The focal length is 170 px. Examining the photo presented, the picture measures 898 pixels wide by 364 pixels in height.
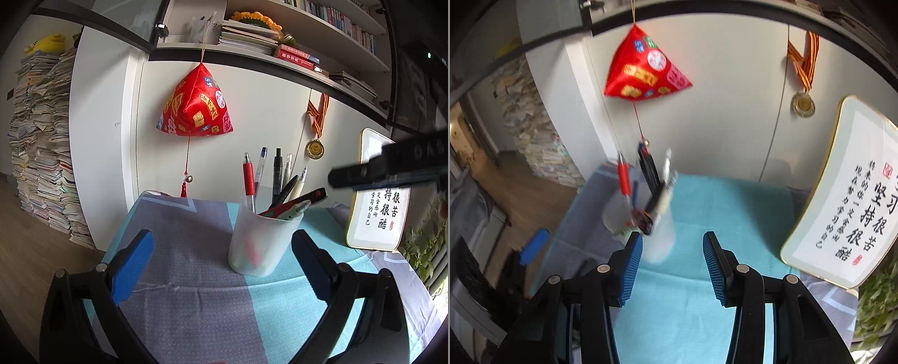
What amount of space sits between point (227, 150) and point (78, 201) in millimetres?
703

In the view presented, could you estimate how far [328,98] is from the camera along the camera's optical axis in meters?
0.45

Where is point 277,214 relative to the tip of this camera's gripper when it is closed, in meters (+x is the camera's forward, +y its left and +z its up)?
(0.034, -0.053, 0.003)

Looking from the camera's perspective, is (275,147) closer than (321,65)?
Yes

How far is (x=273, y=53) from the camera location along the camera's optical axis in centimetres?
42.9

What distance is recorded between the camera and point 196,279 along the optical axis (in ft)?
0.57

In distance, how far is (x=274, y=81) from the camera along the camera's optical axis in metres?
0.43

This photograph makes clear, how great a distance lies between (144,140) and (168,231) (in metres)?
0.35

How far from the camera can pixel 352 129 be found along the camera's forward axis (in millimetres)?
499

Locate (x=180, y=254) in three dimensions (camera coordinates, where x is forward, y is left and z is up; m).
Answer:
(0.205, 0.058, -0.092)

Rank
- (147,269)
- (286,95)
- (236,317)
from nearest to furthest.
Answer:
(236,317)
(147,269)
(286,95)

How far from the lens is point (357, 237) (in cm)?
24.5

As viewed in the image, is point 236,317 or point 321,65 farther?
point 321,65

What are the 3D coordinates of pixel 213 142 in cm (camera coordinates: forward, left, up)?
(49.7, 3.5, 11.8)

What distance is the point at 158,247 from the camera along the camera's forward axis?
205 mm

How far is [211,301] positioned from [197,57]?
550 millimetres

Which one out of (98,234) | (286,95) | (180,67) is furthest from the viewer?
(98,234)

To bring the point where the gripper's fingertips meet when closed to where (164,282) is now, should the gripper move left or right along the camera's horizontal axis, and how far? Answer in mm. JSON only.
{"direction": "left", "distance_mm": 67}

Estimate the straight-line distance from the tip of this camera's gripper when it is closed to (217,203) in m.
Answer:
0.20

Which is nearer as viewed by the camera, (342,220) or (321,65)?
(342,220)

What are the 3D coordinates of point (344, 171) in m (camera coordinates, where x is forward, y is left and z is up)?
(0.112, -0.094, 0.009)

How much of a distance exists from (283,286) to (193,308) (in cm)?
11.0

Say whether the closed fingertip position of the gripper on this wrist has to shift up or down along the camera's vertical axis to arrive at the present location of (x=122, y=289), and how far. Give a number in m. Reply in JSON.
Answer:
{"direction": "down", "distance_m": 0.017}

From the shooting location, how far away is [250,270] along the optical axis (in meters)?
0.18

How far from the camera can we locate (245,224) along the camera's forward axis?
166mm

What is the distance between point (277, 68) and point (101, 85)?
52.6 cm

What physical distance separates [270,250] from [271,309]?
0.07 m
